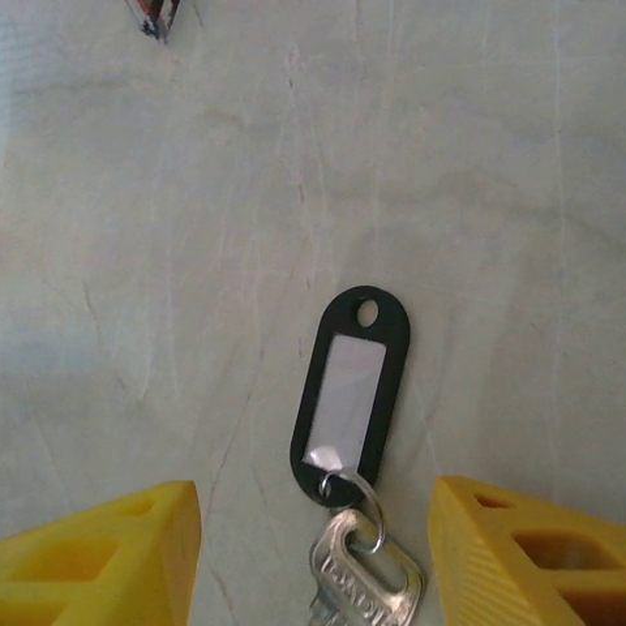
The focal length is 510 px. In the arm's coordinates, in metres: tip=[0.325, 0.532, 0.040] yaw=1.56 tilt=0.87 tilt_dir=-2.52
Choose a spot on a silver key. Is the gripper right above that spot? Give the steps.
Silver key: at (352, 599)
Where the gripper would land: (360, 496)
Offset right in the image ≈ -0.004 m
Offset up in the image ≈ -0.022 m
Image right, in the arm's axes = (cos(yaw), sin(yaw)) = (cos(1.56), sin(1.56)) = (0.011, 1.000)
Image up, in the arm's axes = (-sin(yaw), cos(yaw)) = (-1.000, 0.011)
Move = offset right · image right + offset up · image up = -0.004 · (0.011, 1.000) + (-0.022) · (-1.000, 0.011) = (0.022, -0.004) m
Goal = tip + move = (0.325, 0.532) + (0.022, -0.004) = (0.347, 0.528) m
Length of the move = √(0.022² + (-0.004)²) = 0.022 m
Lined up (within 0.02 m)? 0.022 ≥ 0.02, so no
